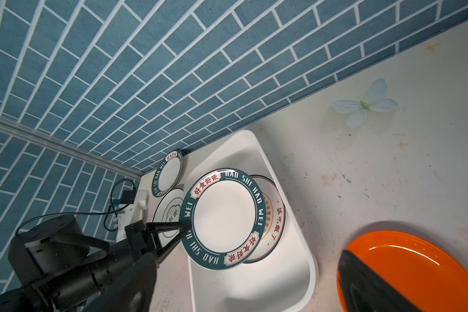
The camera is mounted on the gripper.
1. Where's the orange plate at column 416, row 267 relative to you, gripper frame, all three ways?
Right 234 millimeters, down 150 millimeters and forward 95 millimeters
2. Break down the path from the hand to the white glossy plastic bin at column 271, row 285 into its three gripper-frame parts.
Right 54 millimeters, down 275 millimeters and forward 148 millimeters
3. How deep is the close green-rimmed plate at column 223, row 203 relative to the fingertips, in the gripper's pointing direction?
Approx. 240 millimeters
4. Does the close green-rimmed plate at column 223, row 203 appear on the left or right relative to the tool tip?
Left
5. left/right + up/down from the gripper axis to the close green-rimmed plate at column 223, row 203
Left 38 millimeters and down 168 millimeters
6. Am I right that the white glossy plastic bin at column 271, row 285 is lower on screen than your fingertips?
Yes
